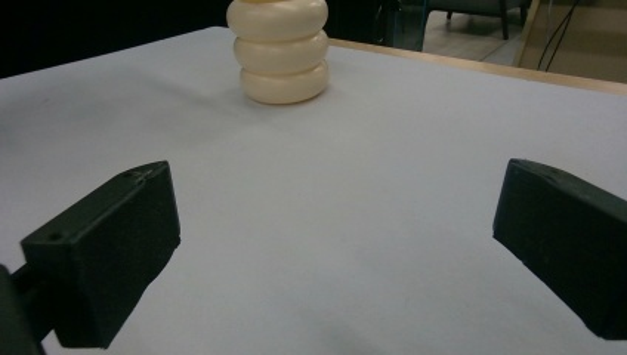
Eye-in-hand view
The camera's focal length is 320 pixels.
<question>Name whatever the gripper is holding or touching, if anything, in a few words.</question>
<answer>Nothing; the jaws are empty.</answer>
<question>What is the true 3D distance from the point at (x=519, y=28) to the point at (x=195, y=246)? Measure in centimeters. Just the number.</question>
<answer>389.8</answer>
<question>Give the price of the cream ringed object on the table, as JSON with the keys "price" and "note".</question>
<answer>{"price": null, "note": "The price can't be told from the photo."}</answer>
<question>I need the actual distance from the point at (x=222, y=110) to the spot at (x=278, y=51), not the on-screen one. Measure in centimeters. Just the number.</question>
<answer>8.9</answer>
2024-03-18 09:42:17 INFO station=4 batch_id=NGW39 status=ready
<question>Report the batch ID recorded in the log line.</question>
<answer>NGW39</answer>
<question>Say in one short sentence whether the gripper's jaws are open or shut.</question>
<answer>The jaws are open, with a wide gap between them.</answer>
